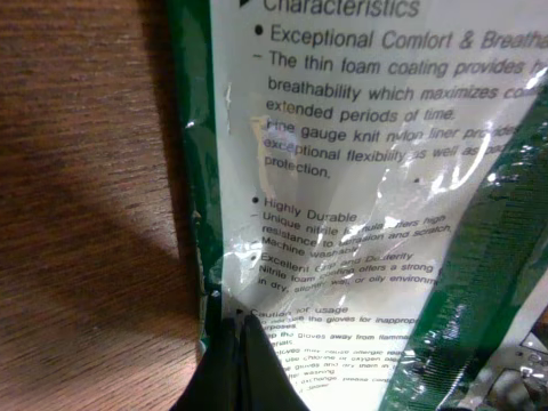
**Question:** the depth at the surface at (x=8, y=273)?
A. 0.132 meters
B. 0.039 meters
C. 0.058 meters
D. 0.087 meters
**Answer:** C.

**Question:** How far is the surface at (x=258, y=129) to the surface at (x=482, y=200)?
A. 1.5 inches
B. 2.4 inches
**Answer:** B.

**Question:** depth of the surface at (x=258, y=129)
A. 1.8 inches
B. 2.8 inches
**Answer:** B.

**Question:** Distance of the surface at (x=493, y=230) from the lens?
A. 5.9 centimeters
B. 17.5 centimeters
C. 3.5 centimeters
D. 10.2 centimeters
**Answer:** D.

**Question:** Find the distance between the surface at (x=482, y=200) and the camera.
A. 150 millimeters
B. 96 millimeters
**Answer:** B.

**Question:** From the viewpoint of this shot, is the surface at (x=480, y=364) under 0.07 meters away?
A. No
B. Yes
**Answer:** A.

